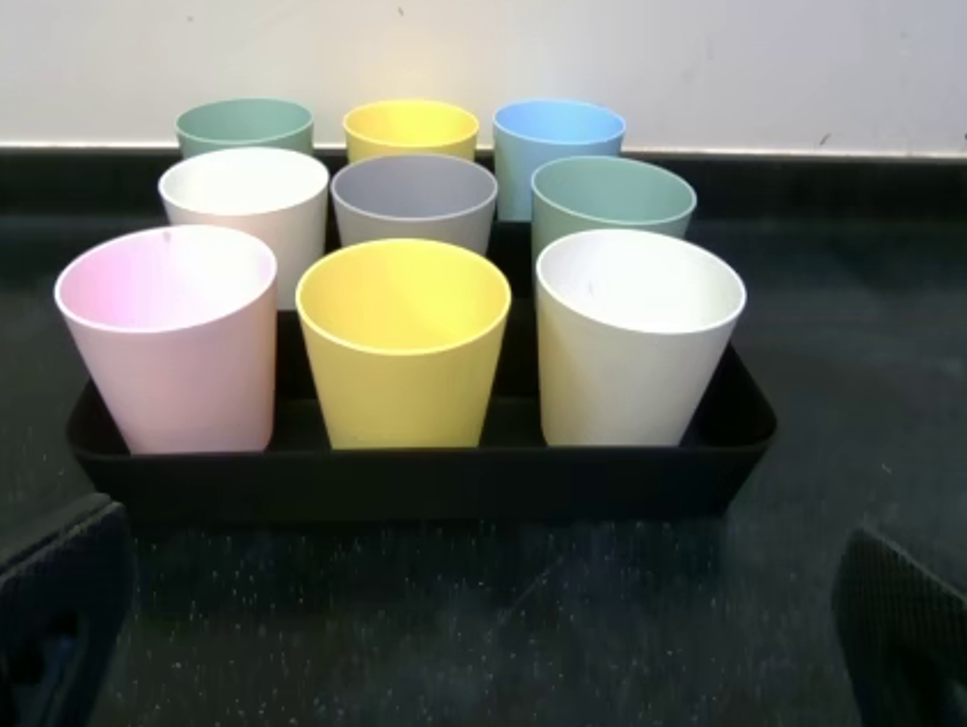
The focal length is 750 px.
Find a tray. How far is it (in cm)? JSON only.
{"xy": [418, 478], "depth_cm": 26.8}
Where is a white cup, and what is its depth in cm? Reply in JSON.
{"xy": [638, 338], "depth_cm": 24.7}
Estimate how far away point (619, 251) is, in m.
0.29
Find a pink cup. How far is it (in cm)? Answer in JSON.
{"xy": [168, 338], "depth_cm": 24.7}
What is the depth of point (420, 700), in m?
0.23
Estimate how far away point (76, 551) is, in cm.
8.5
